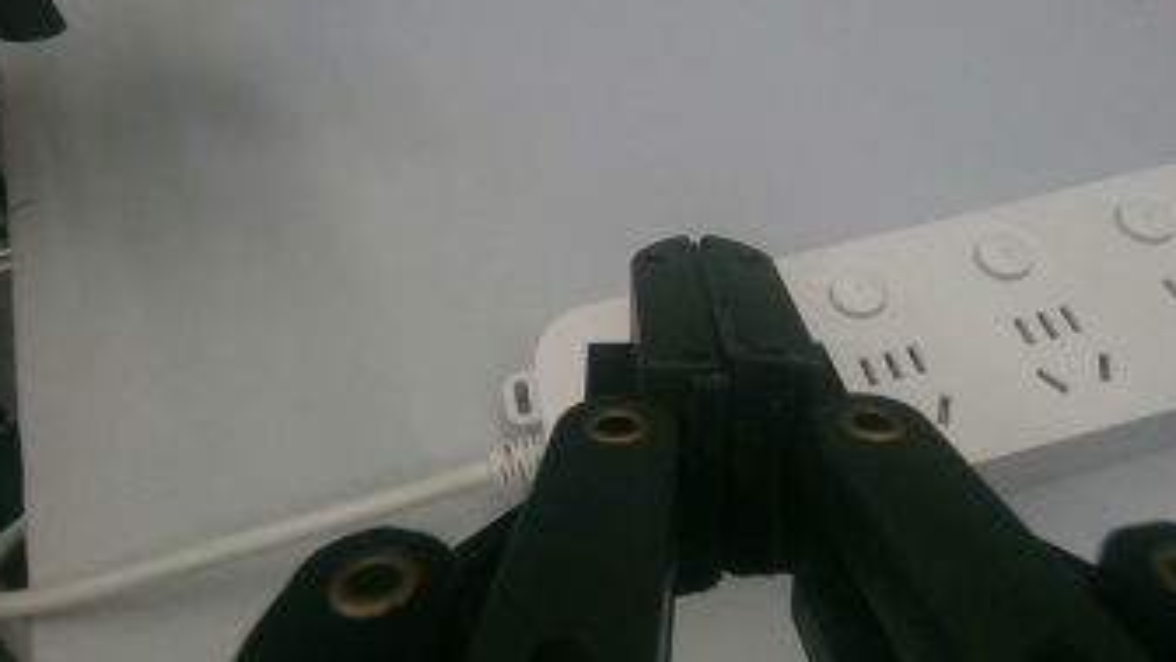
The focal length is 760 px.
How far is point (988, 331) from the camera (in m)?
0.195
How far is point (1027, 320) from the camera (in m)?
0.196
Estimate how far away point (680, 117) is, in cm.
29.4
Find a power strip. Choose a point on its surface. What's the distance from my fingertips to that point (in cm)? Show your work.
Where the fingertips would meet: pixel (671, 296), depth ≈ 11.2 cm
Power strip: pixel (1100, 320), depth ≈ 19.4 cm
Ahead = object depth - fingertip depth = 19.4 - 11.2 = 8.2 cm
Right of the fingertips ≈ 11.7 cm
Down from the fingertips ≈ 1.1 cm
Distance = √(ahead² + right² + down²) = √(8.2² + 11.7² + 1.1²) = 14.3 cm
